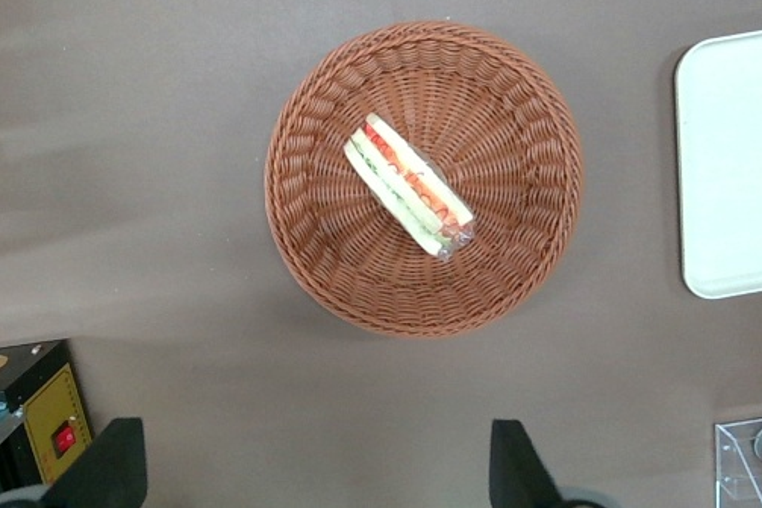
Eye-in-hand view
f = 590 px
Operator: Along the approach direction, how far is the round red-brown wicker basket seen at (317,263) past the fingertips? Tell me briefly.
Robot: About 414mm, forward only.
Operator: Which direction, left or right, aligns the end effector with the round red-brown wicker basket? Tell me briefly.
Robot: From what I can see, left.
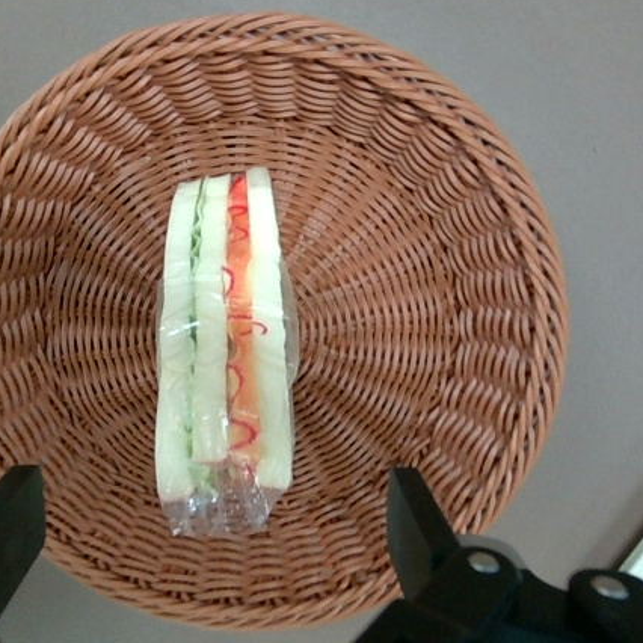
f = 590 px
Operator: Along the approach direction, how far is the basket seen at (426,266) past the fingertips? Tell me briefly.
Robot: About 148mm, forward only.
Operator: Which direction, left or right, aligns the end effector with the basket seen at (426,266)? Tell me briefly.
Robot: From what I can see, right.
